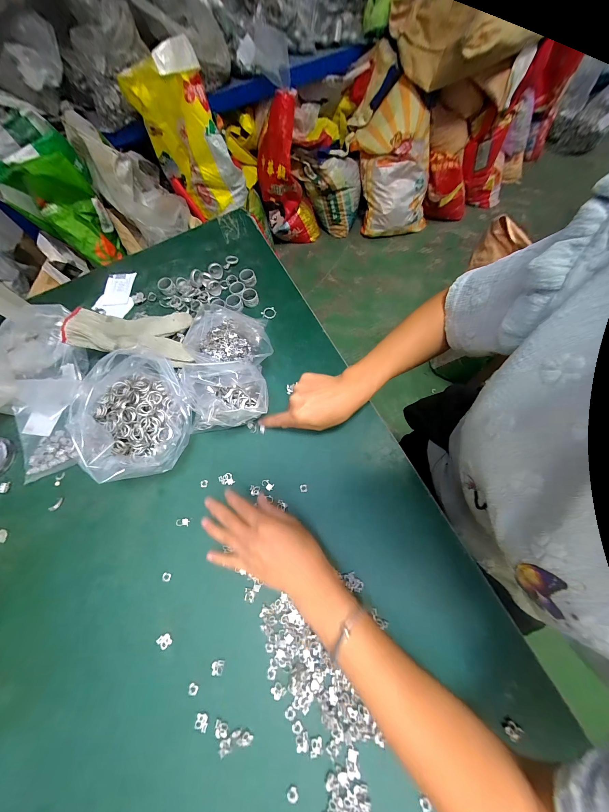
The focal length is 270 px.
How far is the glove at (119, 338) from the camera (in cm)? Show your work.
Opposite edges: (62, 322), (188, 328)
True span ≈ 20.7 cm
Apparent span = sqrt((188 - 62)^2 + (328 - 322)^2) = 126 px
Depth = focal length * true span / apparent span = 270 * 20.7 / 126 = 44.4 cm
